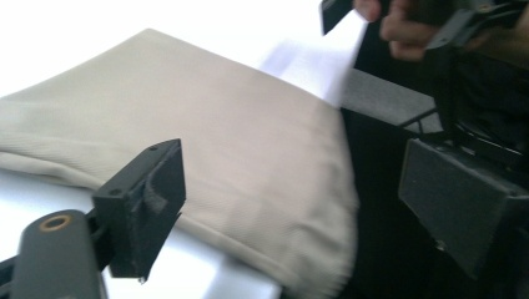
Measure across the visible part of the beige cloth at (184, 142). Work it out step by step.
Actual size ≈ 25.0 cm
Edge pixels: (45, 81), (353, 217)
Size in pixels = √((353 - 45)² + (217 - 81)²) = 337 px
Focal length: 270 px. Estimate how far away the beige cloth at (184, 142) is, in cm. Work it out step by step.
Distance from the camera = focal length · actual size / size in pixels = 270 · 25.0 / 337 = 20.0 cm
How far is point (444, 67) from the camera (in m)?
0.166
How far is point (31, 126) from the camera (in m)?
0.177
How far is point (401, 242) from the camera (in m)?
0.251
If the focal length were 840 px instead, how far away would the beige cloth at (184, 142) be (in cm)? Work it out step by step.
Distance from the camera = focal length · actual size / size in pixels = 840 · 25.0 / 337 = 62.3 cm
